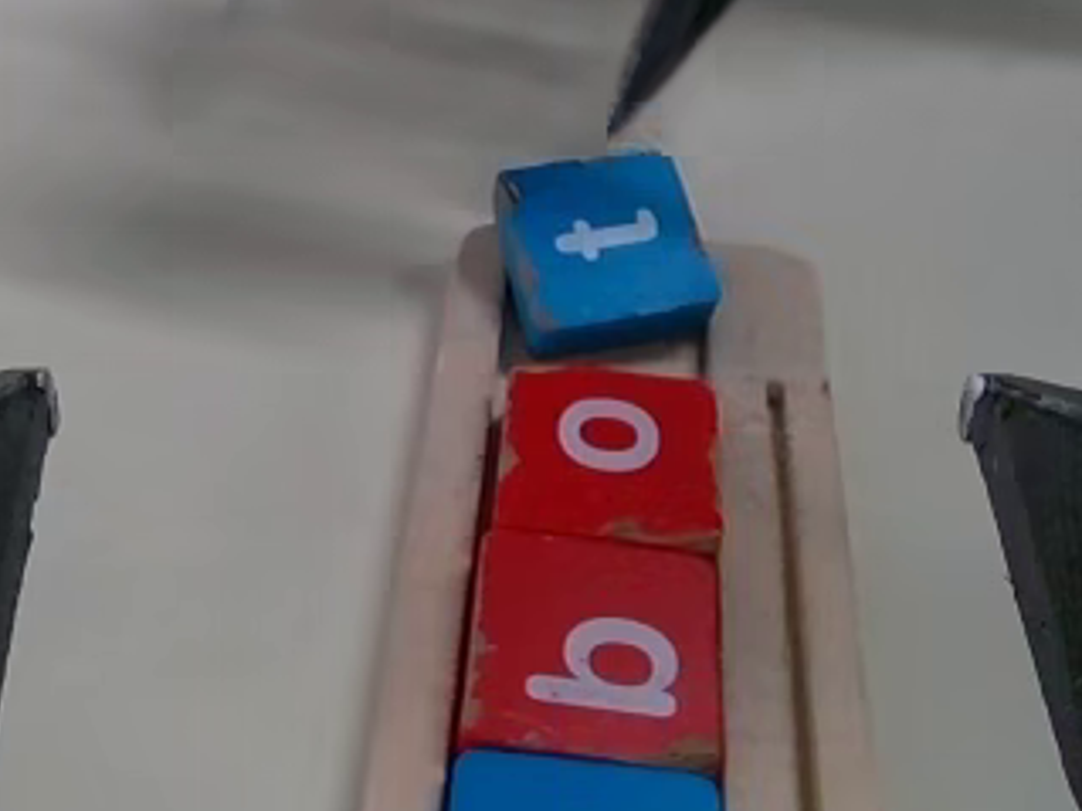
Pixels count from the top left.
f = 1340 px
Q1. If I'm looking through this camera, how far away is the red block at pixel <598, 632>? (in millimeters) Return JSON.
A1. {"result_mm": 166}

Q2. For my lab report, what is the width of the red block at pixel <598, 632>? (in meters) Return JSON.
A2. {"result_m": 0.030}

